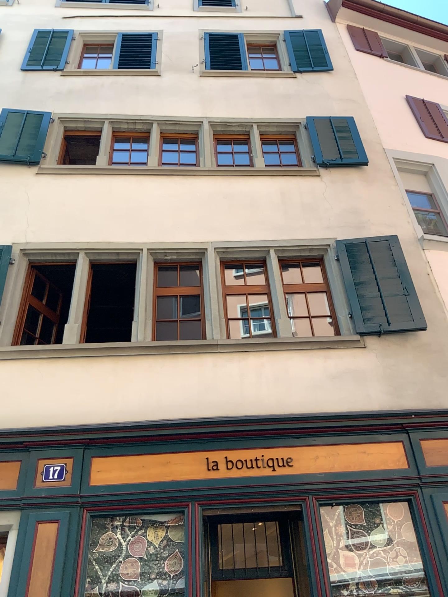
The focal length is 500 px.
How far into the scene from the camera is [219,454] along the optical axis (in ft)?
15.2

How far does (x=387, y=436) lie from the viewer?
4.70m

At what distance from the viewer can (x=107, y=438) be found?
4633 millimetres

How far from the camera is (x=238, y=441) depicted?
15.4 feet

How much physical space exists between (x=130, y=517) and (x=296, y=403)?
72.9 inches

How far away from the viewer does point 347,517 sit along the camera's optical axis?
442 centimetres

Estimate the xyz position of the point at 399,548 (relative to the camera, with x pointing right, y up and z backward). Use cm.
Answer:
(150, -217, -431)

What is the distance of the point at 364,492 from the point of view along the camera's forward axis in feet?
14.7

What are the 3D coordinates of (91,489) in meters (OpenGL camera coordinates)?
(-1.19, -1.71, -4.44)

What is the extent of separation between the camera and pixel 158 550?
432 centimetres

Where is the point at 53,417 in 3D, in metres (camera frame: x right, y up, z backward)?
(-1.63, -1.15, -4.76)

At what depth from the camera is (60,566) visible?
13.5 ft

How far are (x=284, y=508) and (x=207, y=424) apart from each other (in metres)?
1.00

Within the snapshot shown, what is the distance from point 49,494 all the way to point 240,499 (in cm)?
169

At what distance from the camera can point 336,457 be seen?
4.64m
